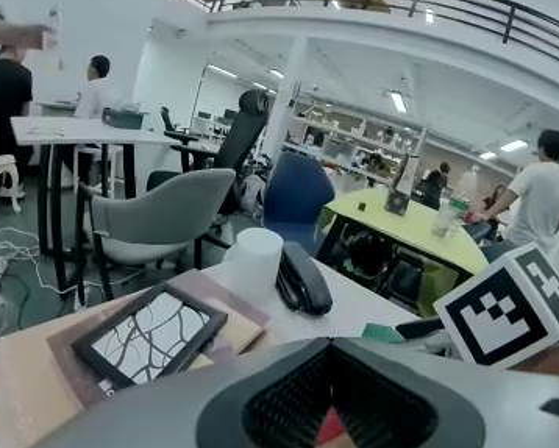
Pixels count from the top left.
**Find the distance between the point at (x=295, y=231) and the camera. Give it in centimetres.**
126.0 cm, roughly.

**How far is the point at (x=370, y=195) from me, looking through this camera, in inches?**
Close to 45.6 in.

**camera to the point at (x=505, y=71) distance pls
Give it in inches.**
Depth: 63.2 in.

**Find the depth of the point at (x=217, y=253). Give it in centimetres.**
182.7 cm from the camera.

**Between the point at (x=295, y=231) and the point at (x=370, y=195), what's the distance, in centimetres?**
Straight line: 44.2 cm.

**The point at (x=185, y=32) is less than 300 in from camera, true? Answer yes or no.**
Yes.

